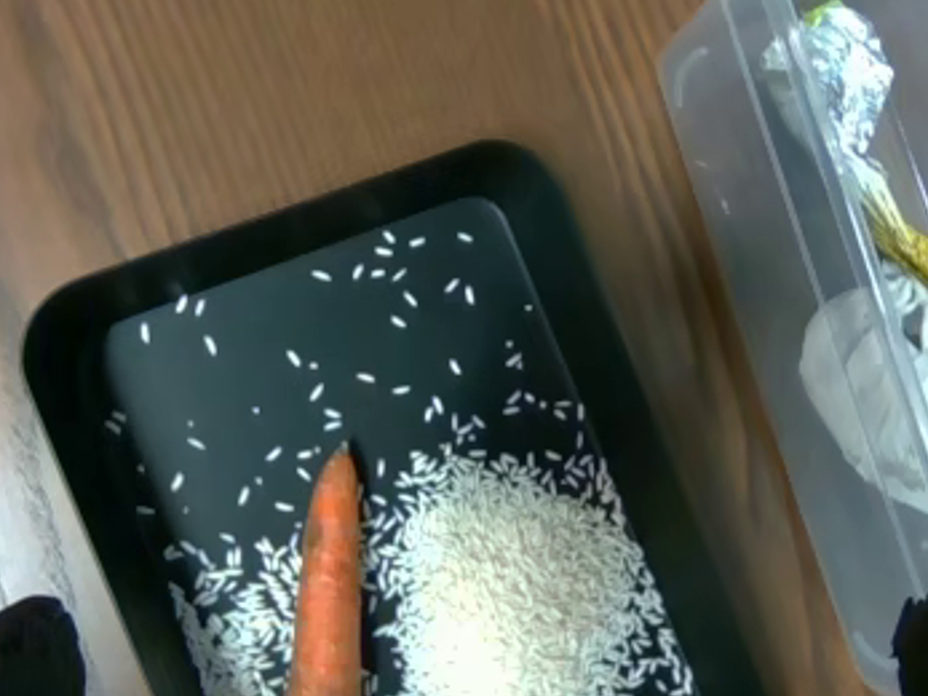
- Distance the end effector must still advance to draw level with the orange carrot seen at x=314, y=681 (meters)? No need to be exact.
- The orange carrot seen at x=314, y=681: 0.14 meters.
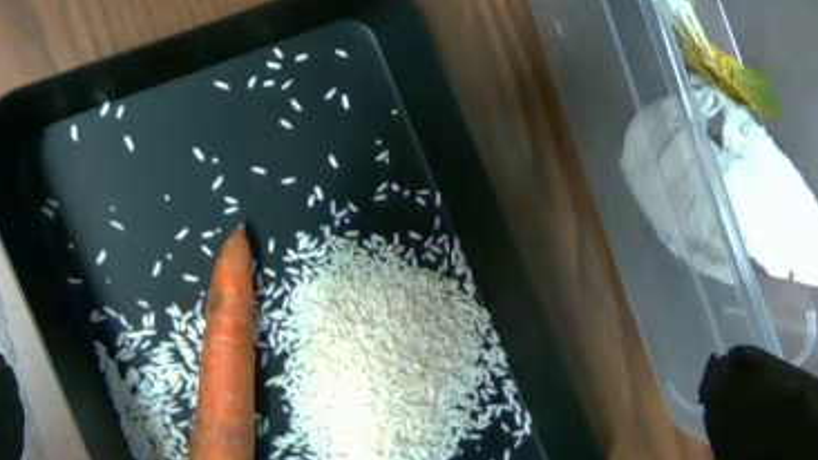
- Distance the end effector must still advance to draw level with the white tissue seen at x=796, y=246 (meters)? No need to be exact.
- The white tissue seen at x=796, y=246: 0.22 meters.
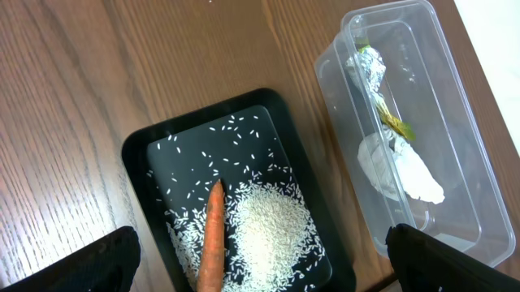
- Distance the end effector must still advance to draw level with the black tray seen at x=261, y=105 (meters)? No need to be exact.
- The black tray seen at x=261, y=105: 0.26 meters.
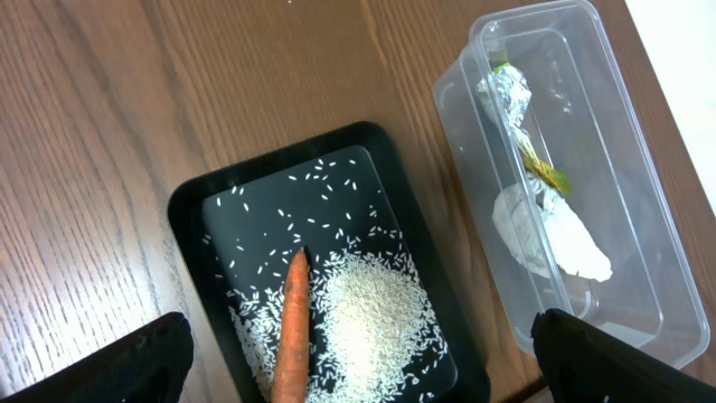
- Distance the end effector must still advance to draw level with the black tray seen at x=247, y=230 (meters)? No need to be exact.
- The black tray seen at x=247, y=230: 0.19 meters.
